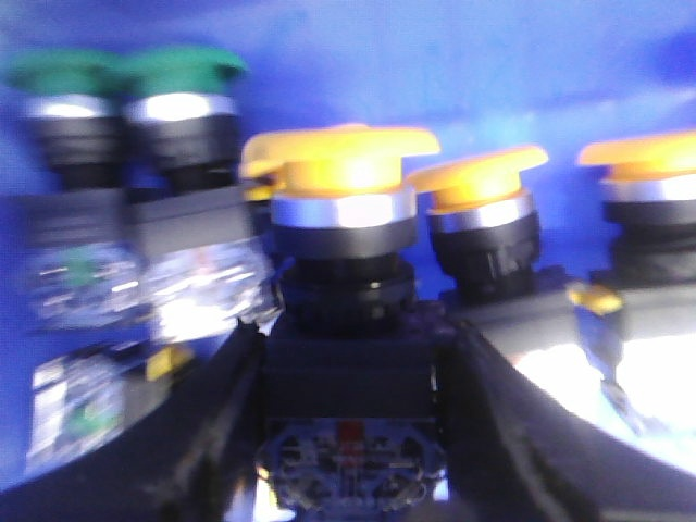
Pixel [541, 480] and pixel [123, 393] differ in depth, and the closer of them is pixel [541, 480].
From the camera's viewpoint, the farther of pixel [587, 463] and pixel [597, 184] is pixel [597, 184].
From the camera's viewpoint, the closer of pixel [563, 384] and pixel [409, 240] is pixel [409, 240].
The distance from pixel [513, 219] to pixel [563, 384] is 2 inches.
